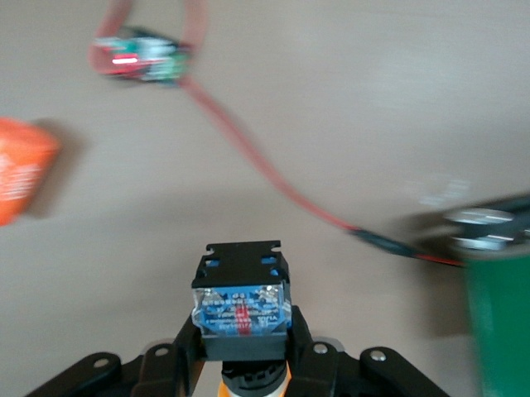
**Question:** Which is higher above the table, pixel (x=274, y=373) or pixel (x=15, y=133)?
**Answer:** pixel (x=274, y=373)

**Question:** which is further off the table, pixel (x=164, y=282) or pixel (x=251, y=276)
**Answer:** pixel (x=251, y=276)

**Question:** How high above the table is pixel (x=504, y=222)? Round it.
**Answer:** 7cm

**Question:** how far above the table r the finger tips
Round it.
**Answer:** 12cm

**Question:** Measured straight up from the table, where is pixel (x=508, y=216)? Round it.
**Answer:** 6cm

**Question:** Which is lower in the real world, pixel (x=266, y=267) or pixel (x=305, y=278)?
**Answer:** pixel (x=305, y=278)

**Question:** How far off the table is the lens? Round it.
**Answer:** 27cm

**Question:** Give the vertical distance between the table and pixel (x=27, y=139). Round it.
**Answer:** 3cm

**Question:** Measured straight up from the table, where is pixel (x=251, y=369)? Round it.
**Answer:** 15cm

